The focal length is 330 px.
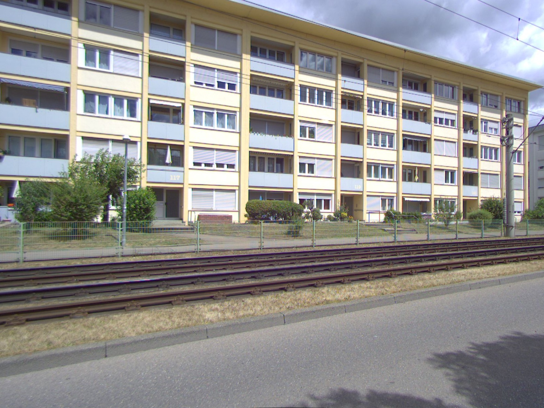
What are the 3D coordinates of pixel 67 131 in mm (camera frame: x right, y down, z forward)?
(-11562, -3933, 19634)

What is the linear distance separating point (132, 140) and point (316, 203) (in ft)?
44.8

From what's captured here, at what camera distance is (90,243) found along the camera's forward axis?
13.3 meters

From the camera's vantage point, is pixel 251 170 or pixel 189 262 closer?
pixel 189 262

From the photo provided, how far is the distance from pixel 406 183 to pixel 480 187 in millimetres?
9962

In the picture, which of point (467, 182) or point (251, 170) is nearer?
point (251, 170)

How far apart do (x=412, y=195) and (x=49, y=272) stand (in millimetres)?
27136

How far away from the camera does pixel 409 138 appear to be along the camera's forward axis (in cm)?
3047

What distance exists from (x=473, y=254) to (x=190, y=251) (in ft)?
34.5

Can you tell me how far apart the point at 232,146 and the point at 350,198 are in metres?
11.1

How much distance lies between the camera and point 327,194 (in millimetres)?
26233

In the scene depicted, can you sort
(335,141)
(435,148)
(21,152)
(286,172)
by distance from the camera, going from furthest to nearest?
(435,148) → (335,141) → (286,172) → (21,152)

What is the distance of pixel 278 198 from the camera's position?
2229cm

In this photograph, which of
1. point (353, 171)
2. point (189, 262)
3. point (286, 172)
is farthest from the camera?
point (353, 171)

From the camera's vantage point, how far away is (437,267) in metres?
9.34

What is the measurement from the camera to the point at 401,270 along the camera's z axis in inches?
343

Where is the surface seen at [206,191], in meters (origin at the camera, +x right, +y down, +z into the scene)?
(-4.35, -0.82, 22.77)

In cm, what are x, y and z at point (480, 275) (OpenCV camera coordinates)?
(463, 153, 718)

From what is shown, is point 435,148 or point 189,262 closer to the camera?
point 189,262

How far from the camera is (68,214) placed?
13.3 m

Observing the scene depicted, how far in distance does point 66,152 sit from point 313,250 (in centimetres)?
1592

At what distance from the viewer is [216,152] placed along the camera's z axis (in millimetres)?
23061

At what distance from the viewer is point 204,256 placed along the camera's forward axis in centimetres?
1090
